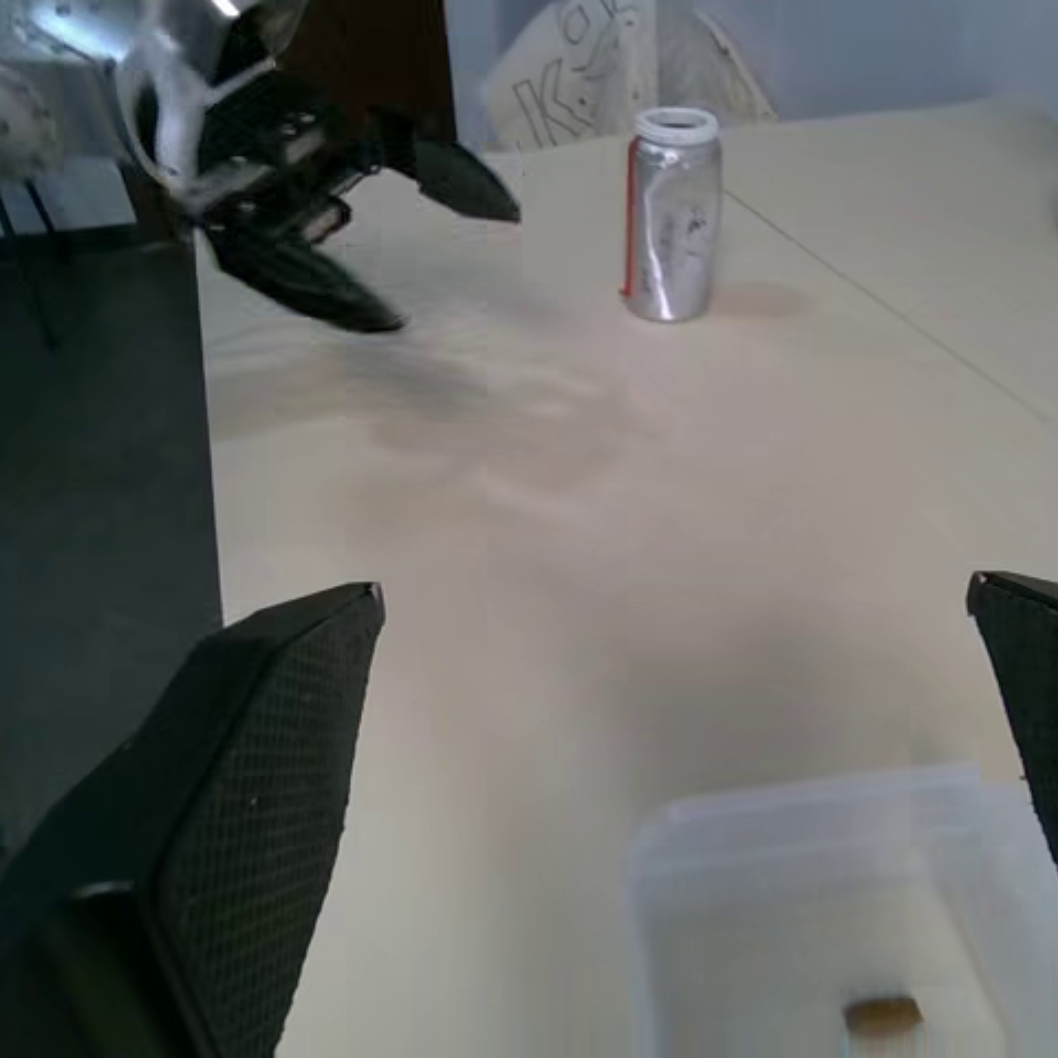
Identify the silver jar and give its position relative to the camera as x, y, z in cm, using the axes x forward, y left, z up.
(45.1, -3.1, 19.2)
